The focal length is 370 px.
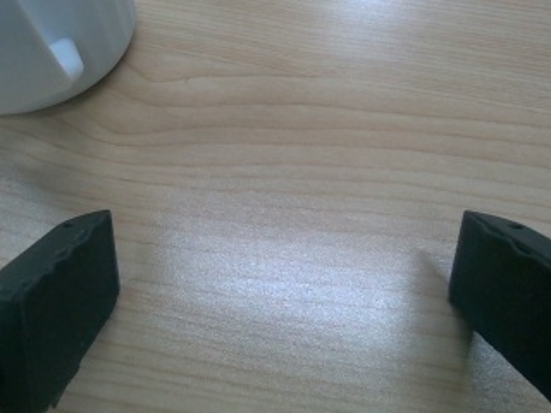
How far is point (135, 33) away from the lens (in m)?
0.143

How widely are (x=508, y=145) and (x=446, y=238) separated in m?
0.044

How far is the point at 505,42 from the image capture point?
0.152 metres

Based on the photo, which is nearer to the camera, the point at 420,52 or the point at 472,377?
the point at 472,377

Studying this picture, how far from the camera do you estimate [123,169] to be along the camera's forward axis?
0.115 m

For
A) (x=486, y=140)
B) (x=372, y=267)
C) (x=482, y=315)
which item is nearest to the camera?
(x=482, y=315)

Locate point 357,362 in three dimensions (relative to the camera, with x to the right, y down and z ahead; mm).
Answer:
(20, 39, 95)

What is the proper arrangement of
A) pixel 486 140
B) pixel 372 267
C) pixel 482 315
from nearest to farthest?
pixel 482 315
pixel 372 267
pixel 486 140

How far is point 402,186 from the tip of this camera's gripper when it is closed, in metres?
0.041

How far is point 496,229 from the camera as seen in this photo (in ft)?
0.258

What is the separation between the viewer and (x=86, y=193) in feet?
0.362

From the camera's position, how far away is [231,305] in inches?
3.88

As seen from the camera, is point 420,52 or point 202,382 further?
point 420,52

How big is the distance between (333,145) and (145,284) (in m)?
0.073

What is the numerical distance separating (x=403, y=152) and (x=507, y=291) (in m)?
0.060

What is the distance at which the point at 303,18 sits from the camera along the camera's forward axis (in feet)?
0.499

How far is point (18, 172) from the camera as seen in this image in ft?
0.368

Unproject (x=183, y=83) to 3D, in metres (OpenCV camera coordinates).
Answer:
(-0.033, -0.044, 0.133)

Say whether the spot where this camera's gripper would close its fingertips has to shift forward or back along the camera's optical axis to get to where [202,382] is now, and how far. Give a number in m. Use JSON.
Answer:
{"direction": "back", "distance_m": 0.023}

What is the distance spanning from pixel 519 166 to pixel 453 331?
61 mm

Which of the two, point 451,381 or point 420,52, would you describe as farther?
point 420,52

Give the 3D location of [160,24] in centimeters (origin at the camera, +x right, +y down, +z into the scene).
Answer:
(-4.6, -7.3, 14.6)

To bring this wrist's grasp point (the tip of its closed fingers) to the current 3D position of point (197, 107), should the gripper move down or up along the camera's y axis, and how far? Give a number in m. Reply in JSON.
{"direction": "up", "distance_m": 0.043}

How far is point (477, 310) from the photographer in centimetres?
8.4

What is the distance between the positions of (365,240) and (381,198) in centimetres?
1.5

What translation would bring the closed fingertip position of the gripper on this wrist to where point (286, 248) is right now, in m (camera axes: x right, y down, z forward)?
(0.002, 0.003, -0.006)

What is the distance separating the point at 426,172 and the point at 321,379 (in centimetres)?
7.1
